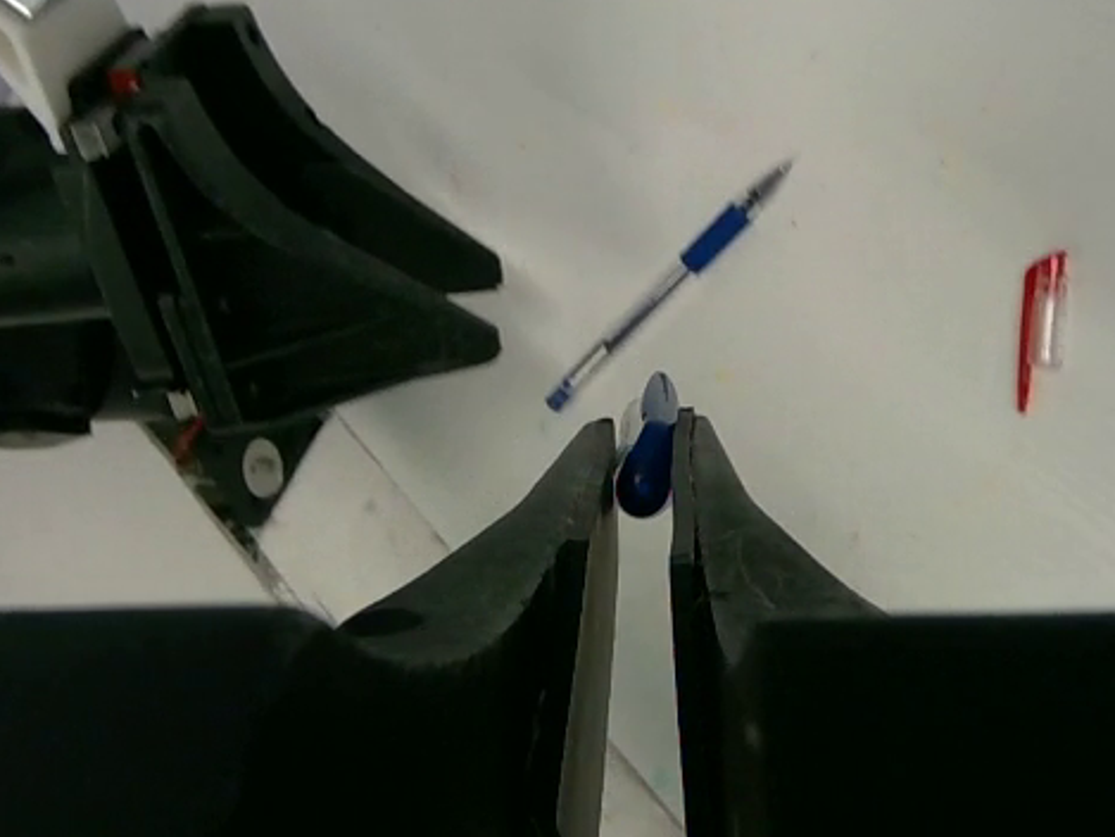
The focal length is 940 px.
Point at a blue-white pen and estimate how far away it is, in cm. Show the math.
Location: (733, 222)
Endpoints: (548, 406), (792, 162)
Size in pixels = √((792 − 548)² + (406 − 162)²) = 345 px
Real size ≈ 13.8 cm
Depth = focal length × real size / size in pixels = 940 × 13.8 / 345 = 37.6 cm
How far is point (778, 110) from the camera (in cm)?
34.5
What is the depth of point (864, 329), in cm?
32.3
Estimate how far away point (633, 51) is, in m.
0.379
